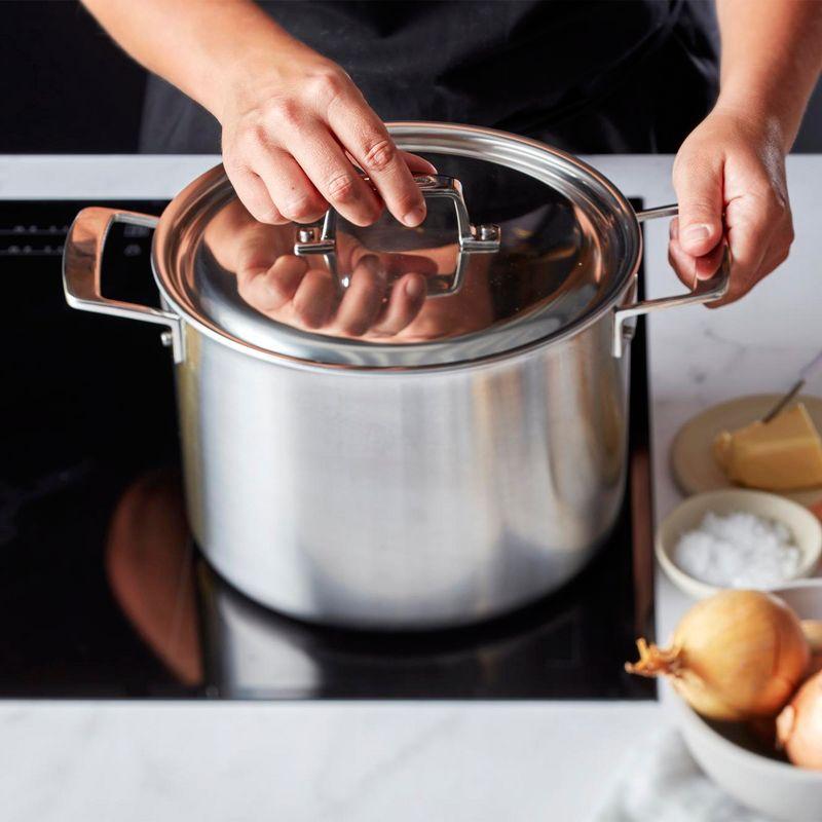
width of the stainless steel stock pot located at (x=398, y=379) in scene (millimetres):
268
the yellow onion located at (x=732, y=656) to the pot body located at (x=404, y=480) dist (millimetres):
194
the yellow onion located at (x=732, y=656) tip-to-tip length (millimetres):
88
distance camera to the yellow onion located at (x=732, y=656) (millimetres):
928
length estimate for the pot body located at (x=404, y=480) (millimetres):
231
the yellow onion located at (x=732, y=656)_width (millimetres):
62
